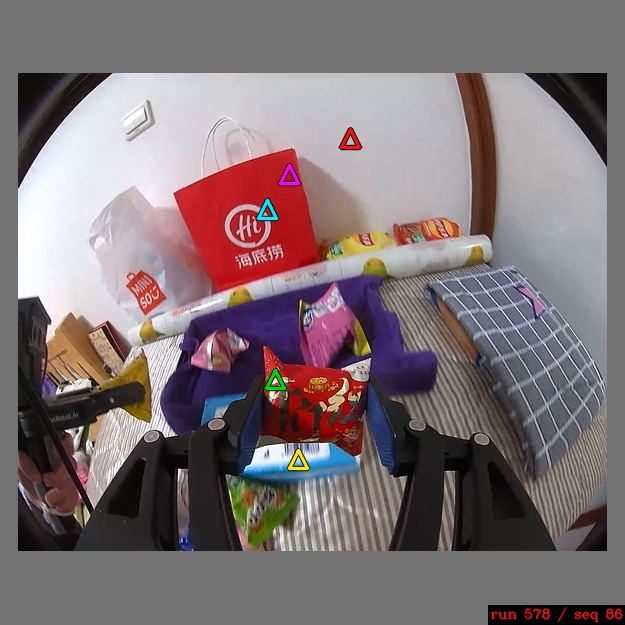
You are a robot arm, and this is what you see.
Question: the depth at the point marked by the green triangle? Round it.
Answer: 10 cm

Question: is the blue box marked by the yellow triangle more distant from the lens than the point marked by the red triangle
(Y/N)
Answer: N

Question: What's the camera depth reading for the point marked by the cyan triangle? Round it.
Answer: 35 cm

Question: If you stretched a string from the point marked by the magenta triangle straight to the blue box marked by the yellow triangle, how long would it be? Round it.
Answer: 39 cm

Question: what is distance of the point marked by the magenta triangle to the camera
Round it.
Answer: 32 cm

